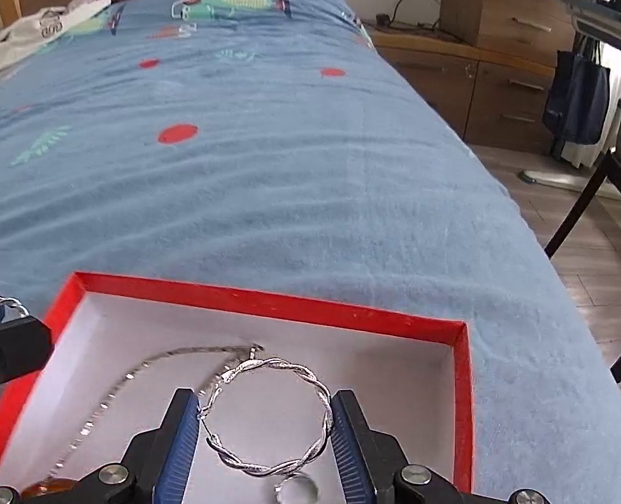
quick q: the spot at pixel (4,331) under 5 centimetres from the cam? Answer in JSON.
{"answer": false}

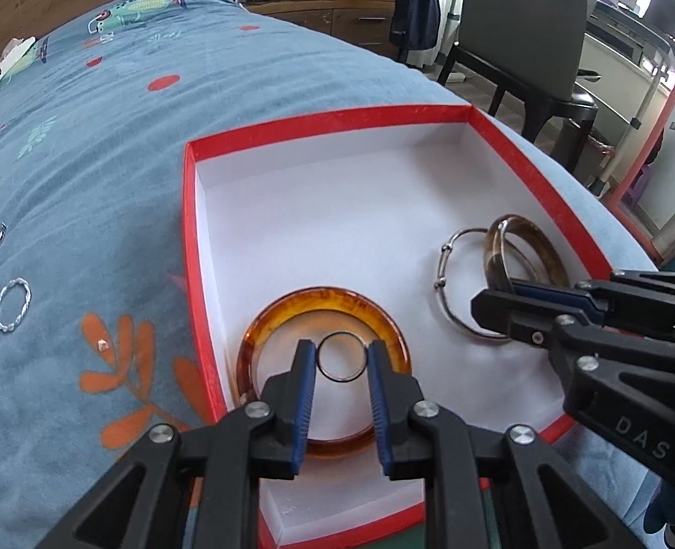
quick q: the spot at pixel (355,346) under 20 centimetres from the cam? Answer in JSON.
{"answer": true}

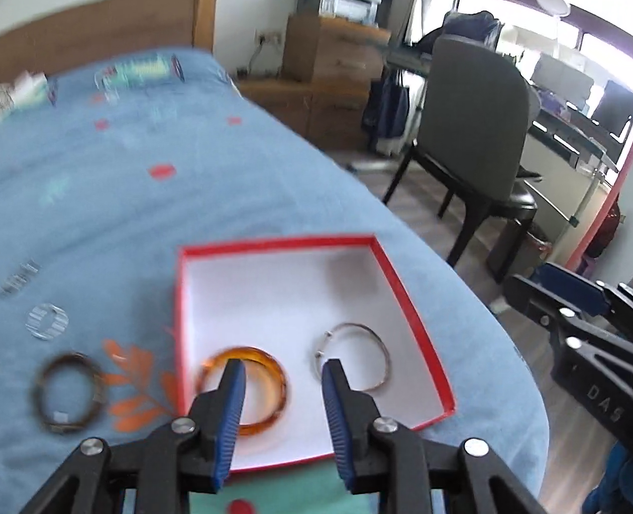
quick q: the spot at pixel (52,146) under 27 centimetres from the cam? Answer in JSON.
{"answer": false}

